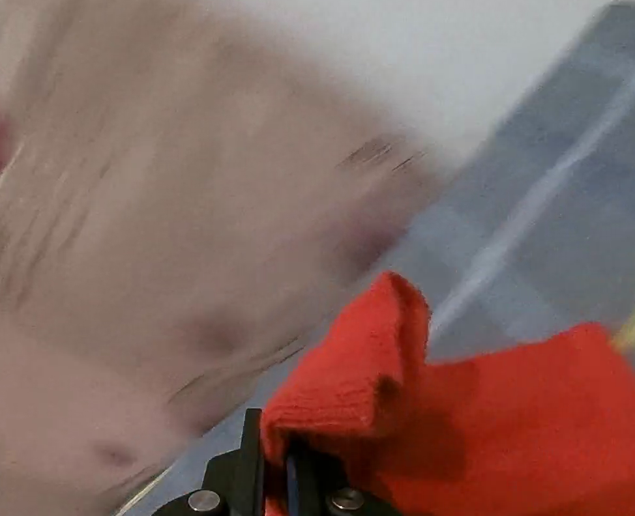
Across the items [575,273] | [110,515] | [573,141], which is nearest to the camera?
[575,273]

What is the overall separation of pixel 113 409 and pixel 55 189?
268 mm

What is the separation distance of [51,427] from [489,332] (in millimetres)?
495

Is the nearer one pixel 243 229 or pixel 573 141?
pixel 573 141

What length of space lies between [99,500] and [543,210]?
2.206ft

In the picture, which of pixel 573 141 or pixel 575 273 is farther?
pixel 573 141

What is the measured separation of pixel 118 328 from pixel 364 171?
0.834ft

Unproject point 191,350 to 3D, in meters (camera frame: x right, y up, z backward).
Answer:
(-0.120, -0.087, -0.363)

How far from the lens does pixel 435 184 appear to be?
0.306 metres

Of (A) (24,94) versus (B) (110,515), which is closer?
(A) (24,94)

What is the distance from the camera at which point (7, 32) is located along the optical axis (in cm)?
19.5

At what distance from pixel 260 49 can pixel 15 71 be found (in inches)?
7.23

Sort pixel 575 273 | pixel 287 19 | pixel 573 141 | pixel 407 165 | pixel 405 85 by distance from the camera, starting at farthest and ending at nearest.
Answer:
pixel 407 165
pixel 405 85
pixel 287 19
pixel 573 141
pixel 575 273

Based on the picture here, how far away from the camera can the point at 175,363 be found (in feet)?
1.207

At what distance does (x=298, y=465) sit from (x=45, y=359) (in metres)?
0.367

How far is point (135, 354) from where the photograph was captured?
13.76 inches

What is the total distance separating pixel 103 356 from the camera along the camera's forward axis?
1.129 ft

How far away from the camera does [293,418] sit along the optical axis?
0.097 m

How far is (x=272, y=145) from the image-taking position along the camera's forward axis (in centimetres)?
29.3

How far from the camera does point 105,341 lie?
333mm

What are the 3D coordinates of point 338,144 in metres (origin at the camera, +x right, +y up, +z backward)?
(0.018, 0.089, -0.305)

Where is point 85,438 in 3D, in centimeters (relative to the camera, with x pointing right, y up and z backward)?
(-29.5, -22.3, -41.0)

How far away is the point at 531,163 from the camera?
24.3cm
